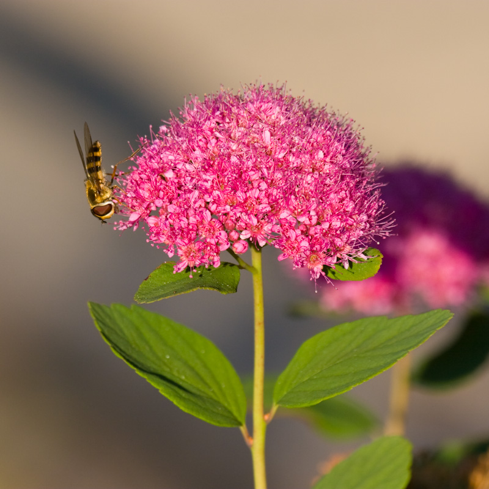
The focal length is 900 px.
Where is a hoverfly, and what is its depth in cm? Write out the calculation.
Pixel: (98, 178)
Edge pixels: (85, 122), (106, 217)
Apparent size = √((106 - 85)² + (217 - 122)²) = 97 px
Real size ≈ 1.4 cm
Distance from the camera = focal length × real size / apparent size = 900 × 1.4 / 97 = 13.0 cm
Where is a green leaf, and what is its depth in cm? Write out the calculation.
Pixel: (351, 356)
Edge pixels: (273, 392), (448, 310)
Apparent size = √((448 - 273)² + (392 - 310)²) = 193 px
Real size ≈ 2.1 cm
Distance from the camera = focal length × real size / apparent size = 900 × 2.1 / 193 = 9.8 cm
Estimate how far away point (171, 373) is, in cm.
10.0
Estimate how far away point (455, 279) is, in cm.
15.1
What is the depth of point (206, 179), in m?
0.097
